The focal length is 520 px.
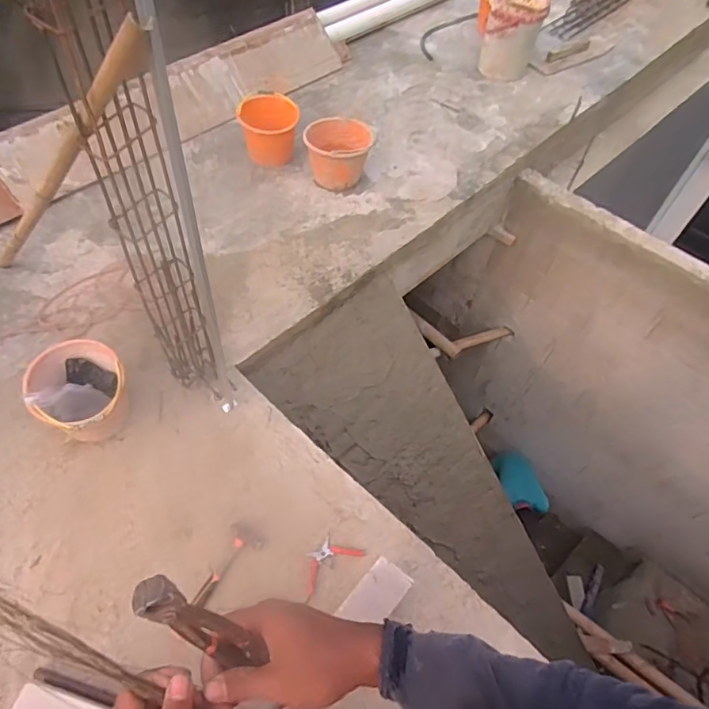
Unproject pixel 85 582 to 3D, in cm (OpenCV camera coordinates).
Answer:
(-77.4, 65.5, 143.5)

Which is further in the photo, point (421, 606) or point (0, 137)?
point (0, 137)

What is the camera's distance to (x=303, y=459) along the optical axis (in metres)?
1.678

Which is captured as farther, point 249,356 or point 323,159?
point 323,159

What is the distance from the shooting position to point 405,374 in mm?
2424

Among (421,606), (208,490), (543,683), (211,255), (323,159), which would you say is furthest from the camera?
(323,159)

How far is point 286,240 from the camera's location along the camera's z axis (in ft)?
7.609

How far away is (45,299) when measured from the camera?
2.055 meters

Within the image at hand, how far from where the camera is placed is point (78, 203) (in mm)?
2445

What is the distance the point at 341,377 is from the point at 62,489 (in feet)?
3.725

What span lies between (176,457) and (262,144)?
163.1 centimetres

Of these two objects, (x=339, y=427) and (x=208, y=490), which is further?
(x=339, y=427)

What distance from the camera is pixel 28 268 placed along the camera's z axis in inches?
84.37

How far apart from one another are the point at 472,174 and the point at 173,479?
2.106 m

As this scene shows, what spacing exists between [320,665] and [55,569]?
4.482ft

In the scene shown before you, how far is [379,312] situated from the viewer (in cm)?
233.8

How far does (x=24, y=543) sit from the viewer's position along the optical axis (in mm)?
1474

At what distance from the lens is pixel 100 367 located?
1.685m

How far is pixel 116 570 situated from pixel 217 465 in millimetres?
415

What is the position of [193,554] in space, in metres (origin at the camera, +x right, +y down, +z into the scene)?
(-0.483, 0.598, 1.520)

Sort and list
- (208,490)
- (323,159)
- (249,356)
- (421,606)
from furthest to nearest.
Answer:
(323,159)
(249,356)
(208,490)
(421,606)

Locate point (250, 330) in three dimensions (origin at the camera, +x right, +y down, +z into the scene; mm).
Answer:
(-404, -91, 2001)

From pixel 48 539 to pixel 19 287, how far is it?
1.137m
